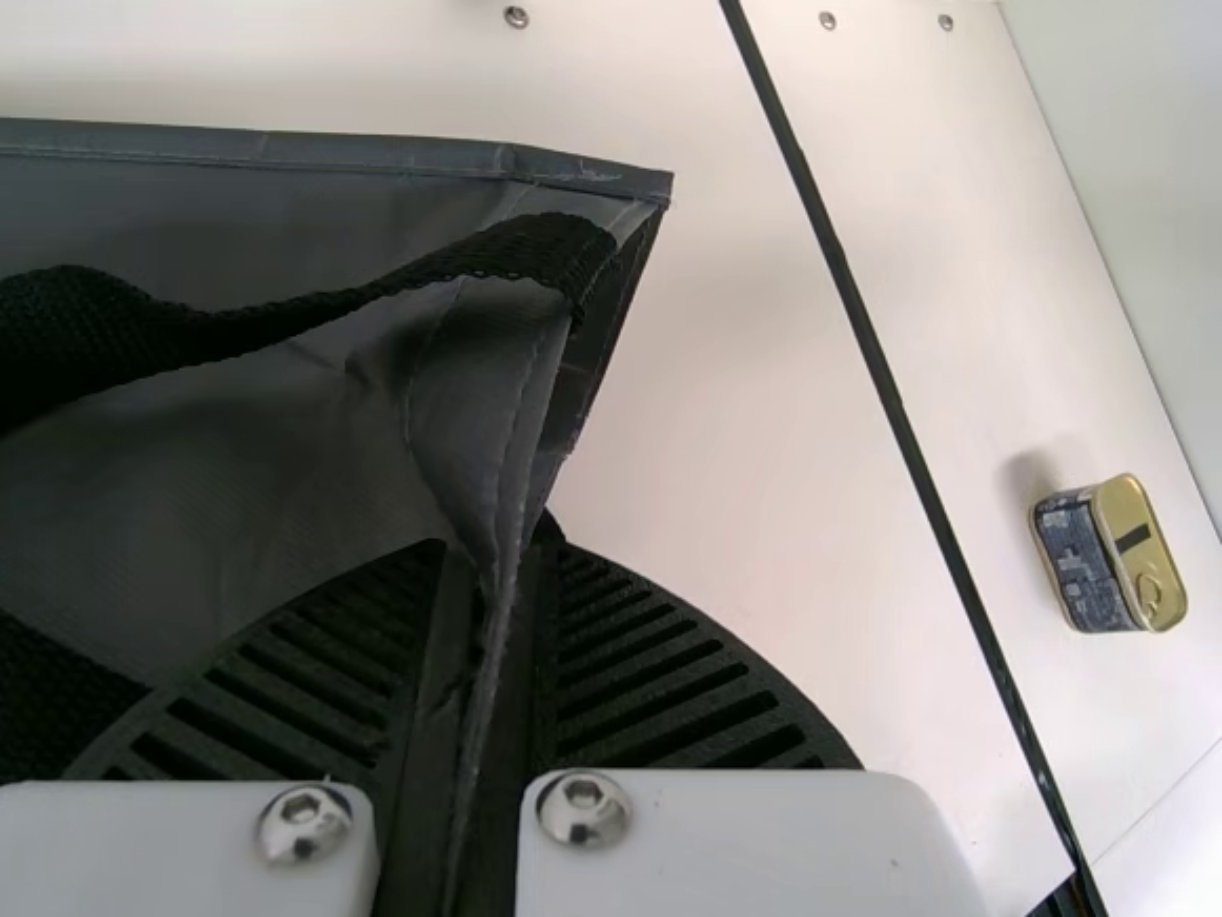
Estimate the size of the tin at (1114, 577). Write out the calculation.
Real size: about 9.2 cm
Edge pixels: (1080, 488), (1135, 629)
Apparent size = sqrt((1135 - 1080)^2 + (629 - 488)^2) = 151 px
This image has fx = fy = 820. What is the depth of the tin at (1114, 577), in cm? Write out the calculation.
Depth = focal length * real size / apparent size = 820 * 9.2 / 151 = 50.0 cm
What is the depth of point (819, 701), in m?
0.433
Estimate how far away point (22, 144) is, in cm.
28.5
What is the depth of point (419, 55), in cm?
40.5
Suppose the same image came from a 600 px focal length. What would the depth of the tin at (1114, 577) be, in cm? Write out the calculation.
Depth = focal length * real size / apparent size = 600 * 9.2 / 151 = 36.6 cm
